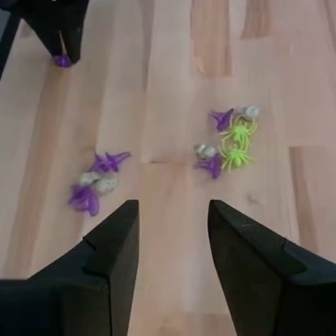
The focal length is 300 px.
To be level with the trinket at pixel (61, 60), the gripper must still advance 10.9 inches.
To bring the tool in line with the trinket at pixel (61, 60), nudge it left.
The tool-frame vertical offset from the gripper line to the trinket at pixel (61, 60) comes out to 1.8 inches up.
